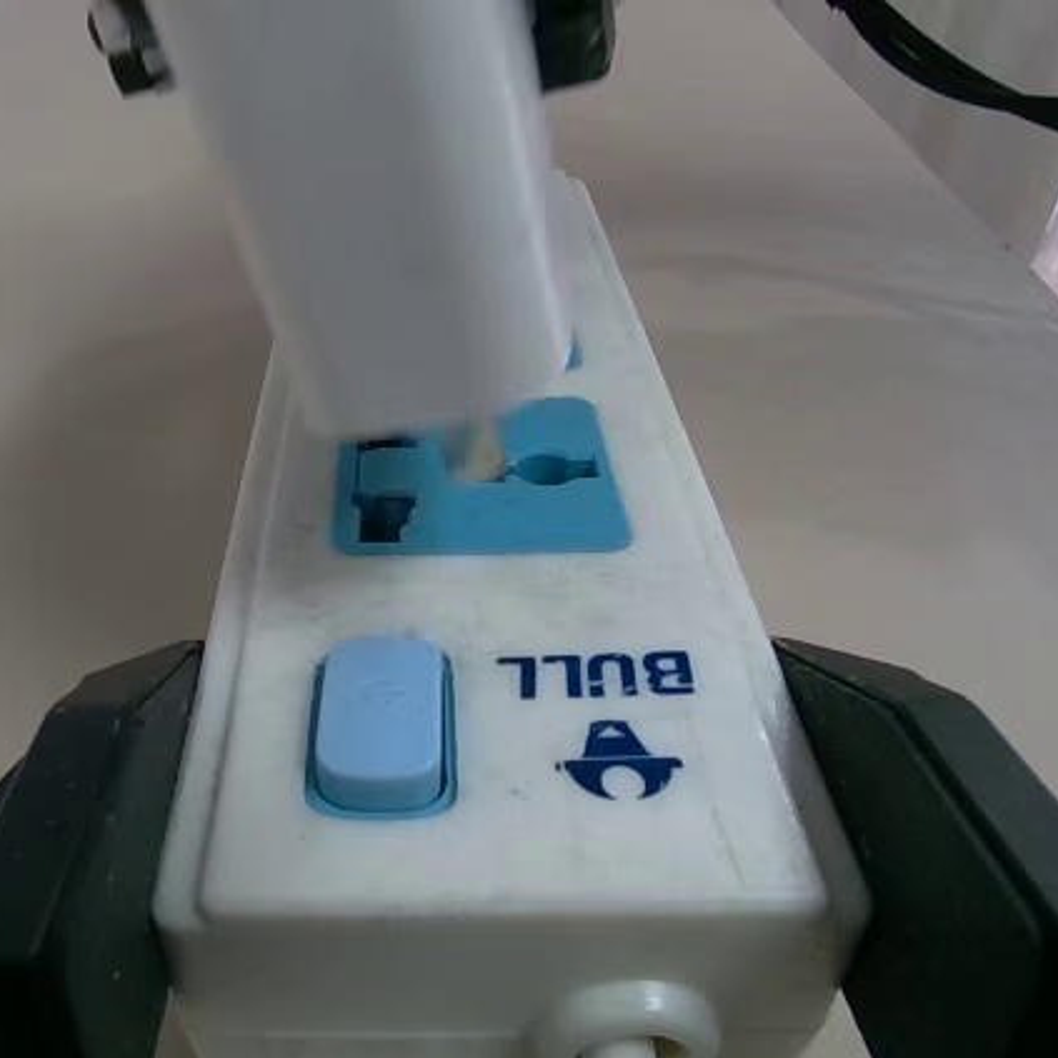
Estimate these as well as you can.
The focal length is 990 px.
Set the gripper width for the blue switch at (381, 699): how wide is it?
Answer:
~12 millimetres
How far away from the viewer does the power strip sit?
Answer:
~78 millimetres
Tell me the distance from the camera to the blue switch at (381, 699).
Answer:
~88 millimetres
